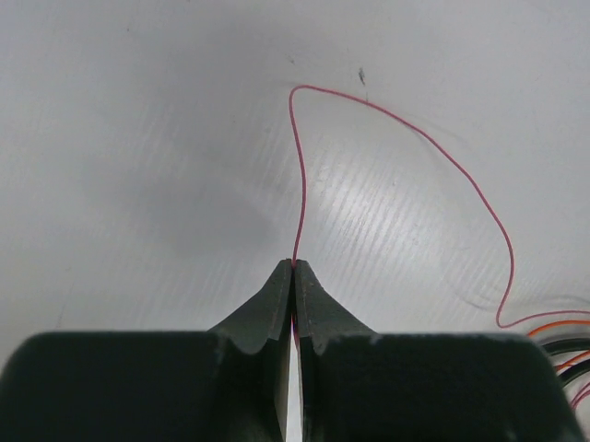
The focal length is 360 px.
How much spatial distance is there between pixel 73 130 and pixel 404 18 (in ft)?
0.525

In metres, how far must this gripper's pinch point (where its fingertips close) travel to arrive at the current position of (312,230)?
0.037

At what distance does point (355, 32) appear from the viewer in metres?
0.165

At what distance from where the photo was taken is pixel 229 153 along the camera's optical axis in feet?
0.561

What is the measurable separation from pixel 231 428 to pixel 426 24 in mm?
185

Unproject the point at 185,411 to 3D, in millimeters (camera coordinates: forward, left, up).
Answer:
(30, 9, -15)

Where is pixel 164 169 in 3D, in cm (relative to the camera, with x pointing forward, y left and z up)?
(17.0, 6.2, 2.7)

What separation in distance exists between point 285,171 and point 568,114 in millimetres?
146

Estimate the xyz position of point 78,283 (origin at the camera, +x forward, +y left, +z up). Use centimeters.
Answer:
(17.8, 10.8, -2.8)

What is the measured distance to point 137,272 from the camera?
0.179 meters

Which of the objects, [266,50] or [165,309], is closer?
[266,50]

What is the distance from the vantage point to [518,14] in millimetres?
169

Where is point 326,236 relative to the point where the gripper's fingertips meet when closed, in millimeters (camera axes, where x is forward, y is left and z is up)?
(34, -17, 12)

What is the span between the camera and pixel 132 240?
17.6 centimetres

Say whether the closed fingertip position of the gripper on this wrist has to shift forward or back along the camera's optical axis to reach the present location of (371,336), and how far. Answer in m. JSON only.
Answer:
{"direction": "back", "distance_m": 0.116}

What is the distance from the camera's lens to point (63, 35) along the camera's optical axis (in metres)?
0.155

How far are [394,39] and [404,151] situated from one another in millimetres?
52

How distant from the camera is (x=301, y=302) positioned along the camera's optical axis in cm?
9.8

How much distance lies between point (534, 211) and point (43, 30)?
0.249m

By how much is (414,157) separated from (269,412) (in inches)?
5.84

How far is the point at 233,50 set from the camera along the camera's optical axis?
0.162 meters

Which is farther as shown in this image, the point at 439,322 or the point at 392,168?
the point at 439,322

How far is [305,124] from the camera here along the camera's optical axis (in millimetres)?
171

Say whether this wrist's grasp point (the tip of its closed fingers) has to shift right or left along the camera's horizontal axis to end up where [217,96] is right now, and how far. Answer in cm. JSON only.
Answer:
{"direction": "left", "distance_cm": 3.5}
